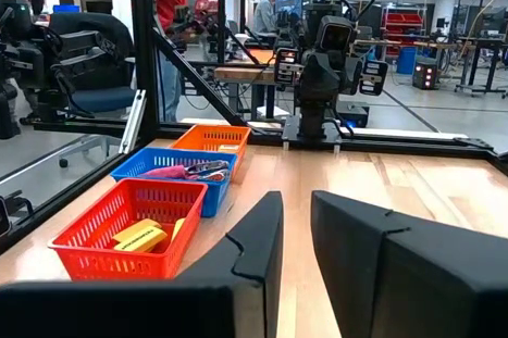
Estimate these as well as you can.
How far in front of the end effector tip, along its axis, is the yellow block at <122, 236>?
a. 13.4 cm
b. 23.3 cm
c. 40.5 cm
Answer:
b. 23.3 cm
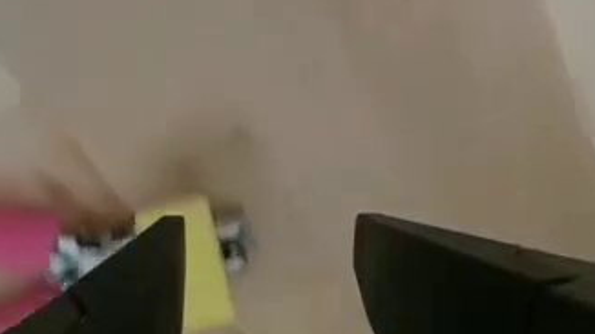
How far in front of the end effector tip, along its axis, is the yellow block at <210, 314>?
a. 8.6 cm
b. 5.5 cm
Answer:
b. 5.5 cm
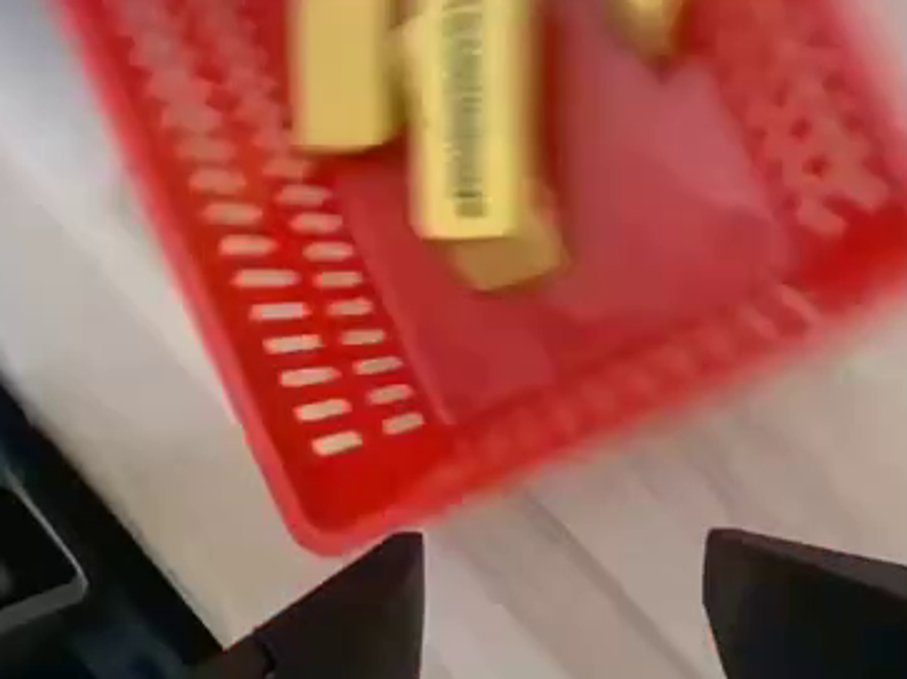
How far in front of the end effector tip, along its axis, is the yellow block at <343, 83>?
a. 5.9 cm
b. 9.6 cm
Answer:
b. 9.6 cm
